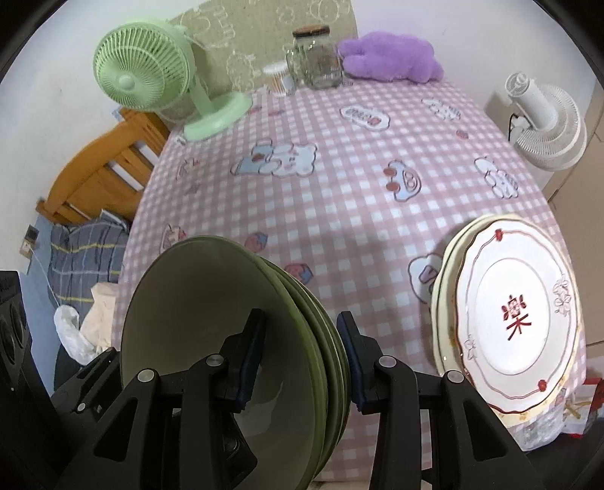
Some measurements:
Input: For this image, determine the depth of the surface at (128,260). Round it.
Output: The surface at (128,260) sits about 13 in away.
Input: Give me the range from the camera to the surface at (142,340). Round it.
Output: 4 in.
Input: How far from the surface at (142,340) is the surface at (270,449)? Round it.
Output: Around 4 in.
